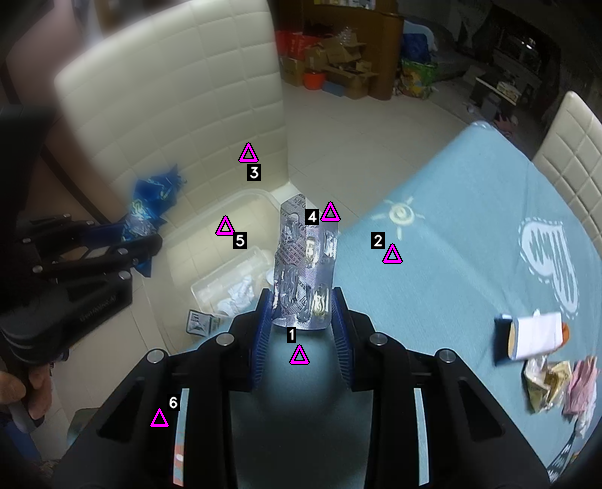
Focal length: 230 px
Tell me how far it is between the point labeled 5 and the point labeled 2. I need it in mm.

330

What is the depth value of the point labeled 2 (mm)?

170

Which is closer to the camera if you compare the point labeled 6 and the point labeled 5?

point labeled 6

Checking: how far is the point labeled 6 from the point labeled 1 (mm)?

105

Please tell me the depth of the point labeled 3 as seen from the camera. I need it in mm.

465

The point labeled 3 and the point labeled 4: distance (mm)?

717

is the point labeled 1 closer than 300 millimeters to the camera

Yes.

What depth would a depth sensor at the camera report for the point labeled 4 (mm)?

1132

